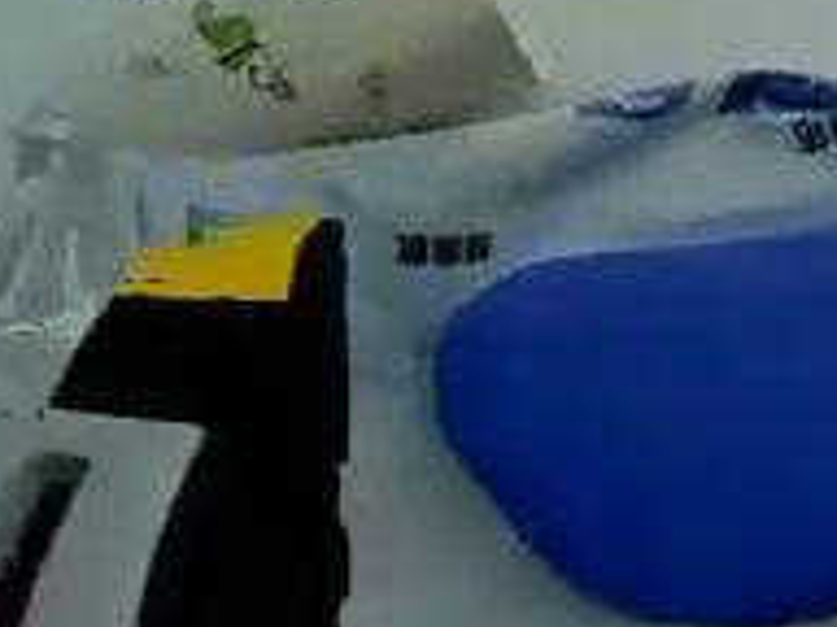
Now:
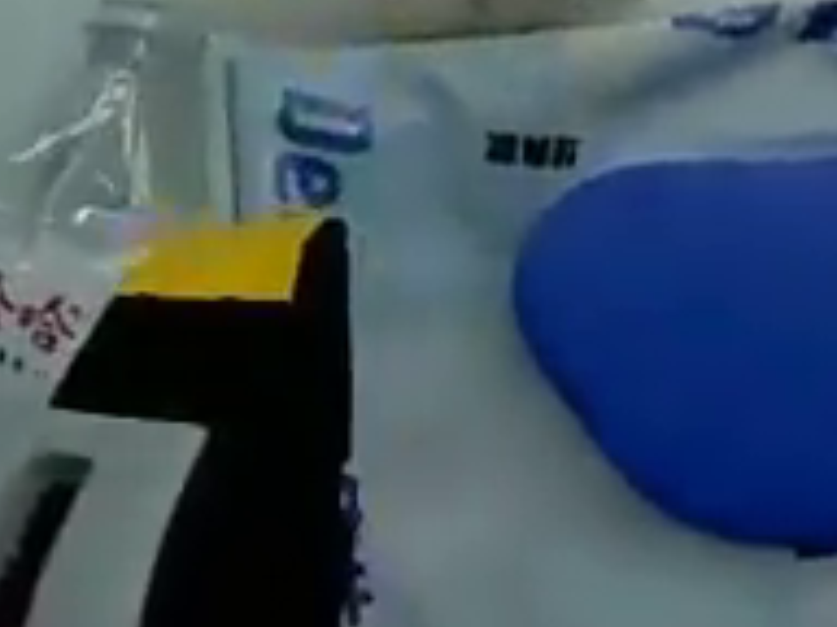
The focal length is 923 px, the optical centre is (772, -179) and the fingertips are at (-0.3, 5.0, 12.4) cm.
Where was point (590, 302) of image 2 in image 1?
[512, 398]
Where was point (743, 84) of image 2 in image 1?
[658, 166]
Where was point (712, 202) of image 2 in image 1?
[633, 289]
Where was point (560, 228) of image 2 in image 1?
[477, 324]
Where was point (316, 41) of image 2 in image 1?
[217, 152]
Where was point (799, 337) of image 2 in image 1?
[724, 425]
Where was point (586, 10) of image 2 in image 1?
[487, 104]
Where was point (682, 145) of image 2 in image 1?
[598, 235]
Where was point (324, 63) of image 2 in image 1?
[227, 174]
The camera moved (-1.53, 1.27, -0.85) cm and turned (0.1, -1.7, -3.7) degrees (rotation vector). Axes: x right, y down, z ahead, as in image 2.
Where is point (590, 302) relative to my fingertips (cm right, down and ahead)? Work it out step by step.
In image 1: (512, 398)
Lens distortion: too large to triangulate
Depth ≈ 13.1 cm
Right of the camera ≈ -2.9 cm
Down from the camera ≈ 7.7 cm
Offset = (right, down, depth) − fingertips = (-2.9, 7.7, 13.1) − (-0.3, 5.0, 12.4) = (-2.6, 2.7, 0.7) cm
Is that point where the fingertips would close? no
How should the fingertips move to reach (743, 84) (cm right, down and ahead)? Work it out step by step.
In image 1: (658, 166)
Lens distortion: too large to triangulate
Depth ≈ 17.1 cm
Right of the camera = (x − centre x) × depth / focal length = (743 − 772) × 17.1 / 923 = -0.5 cm
Down from the camera = (y − centre y) × depth / focal length = (84 − (-179)) × 17.1 / 923 = 4.9 cm
Offset = (right, down, depth) − fingertips = (-0.5, 4.9, 17.1) − (-0.3, 5.0, 12.4) = (-0.2, -0.1, 4.7) cm
Is that point where the fingertips would close? no
